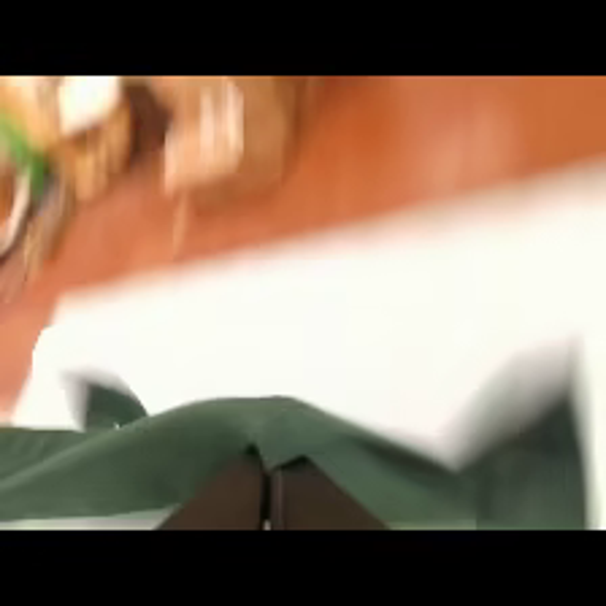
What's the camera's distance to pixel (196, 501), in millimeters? 142 mm
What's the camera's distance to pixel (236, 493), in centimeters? 15.1 cm
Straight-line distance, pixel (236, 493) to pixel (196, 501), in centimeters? 1.3 cm
